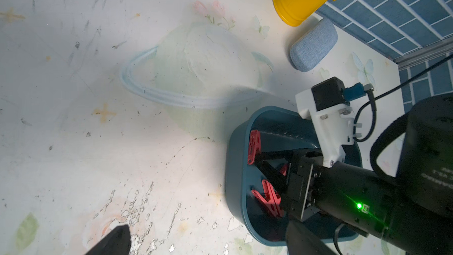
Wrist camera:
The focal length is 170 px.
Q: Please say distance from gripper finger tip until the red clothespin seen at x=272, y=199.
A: 211 mm.
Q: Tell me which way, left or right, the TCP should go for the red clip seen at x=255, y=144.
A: Right.
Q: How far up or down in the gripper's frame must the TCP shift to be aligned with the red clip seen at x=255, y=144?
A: Down by 52 mm.
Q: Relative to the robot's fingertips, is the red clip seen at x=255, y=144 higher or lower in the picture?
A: Higher.
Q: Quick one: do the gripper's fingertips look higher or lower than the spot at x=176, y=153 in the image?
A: Lower.
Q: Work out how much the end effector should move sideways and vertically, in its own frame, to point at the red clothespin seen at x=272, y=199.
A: Right by 103 mm / down by 127 mm.
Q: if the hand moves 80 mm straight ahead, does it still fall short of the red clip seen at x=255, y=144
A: Yes.
